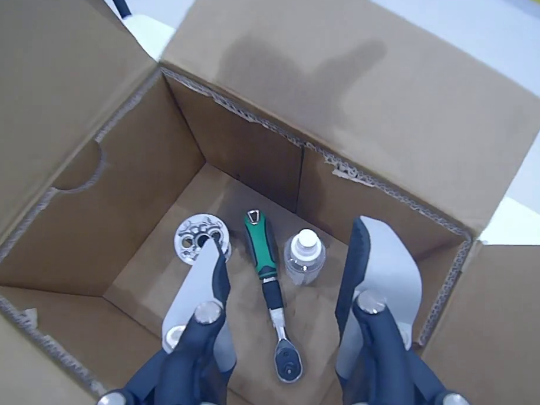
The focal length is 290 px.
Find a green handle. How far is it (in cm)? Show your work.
Location: (272, 294)
Edges: (255, 209), (292, 382)
Apparent size = √((292 - 255)² + (382 - 209)²) = 177 px
Physical size ≈ 20.1 cm
Distance = focal length · physical size / apparent size = 290 · 20.1 / 177 = 32.9 cm
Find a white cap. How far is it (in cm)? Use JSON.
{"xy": [303, 258], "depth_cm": 24.4}
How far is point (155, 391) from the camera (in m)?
0.067
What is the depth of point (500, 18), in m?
1.422
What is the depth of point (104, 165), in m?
0.252
